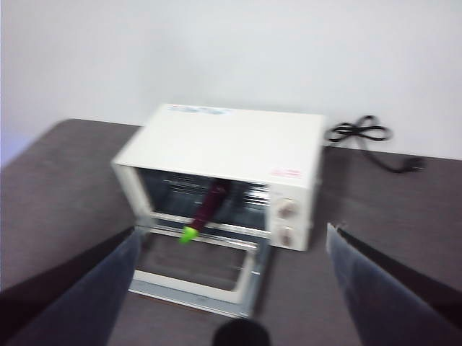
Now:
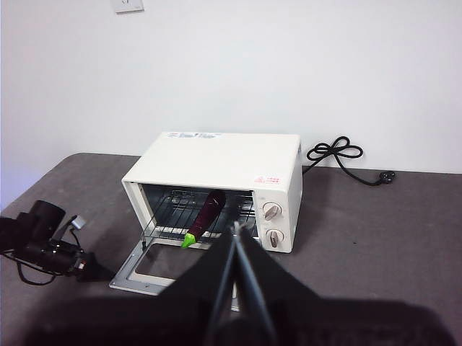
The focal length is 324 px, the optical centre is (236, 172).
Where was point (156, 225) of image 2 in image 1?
[152, 212]
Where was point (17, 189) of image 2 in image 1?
[5, 153]
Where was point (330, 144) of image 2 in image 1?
[352, 124]
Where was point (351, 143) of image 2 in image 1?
[376, 124]
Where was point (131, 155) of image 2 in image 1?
[126, 124]
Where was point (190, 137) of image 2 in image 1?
[194, 112]
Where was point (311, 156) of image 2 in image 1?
[331, 136]
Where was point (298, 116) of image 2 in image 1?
[318, 90]
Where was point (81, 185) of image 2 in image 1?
[71, 157]
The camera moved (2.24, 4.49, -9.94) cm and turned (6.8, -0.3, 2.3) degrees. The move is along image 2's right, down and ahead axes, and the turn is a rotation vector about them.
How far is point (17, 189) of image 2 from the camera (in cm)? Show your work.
Same point in image 1: (5, 153)
Lens distortion: small
Without the rotation = (5, 153) rotated by (-6.8, 0.3, -2.3) degrees = (7, 201)
Shift in y = 201 - 189 = 12 px
Pixels from centre = 201 - 172 = 29 px
Depth = (focal length * move down - pixels from centre * move ahead) / shift = (324 * 4.49 - 29 * (-9.94)) / 12 = (1454.76 - (-288.26)) / 12 = 1743.02 / 12 = 145.3 cm
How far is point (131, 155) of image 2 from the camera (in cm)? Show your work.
Same point in image 1: (126, 124)
Lens distortion: small
Without the rotation = (126, 124) rotated by (-6.8, 0.3, -2.3) degrees = (128, 167)
Shift in y = 167 - 155 = 12 px
Pixels from centre = 167 - 172 = -5 px
Depth = (focal length * move down - pixels from centre * move ahead) / shift = (324 * 4.49 - (-5) * (-9.94)) / 12 = (1454.76 - 49.7) / 12 = 1405.06 / 12 = 117.1 cm
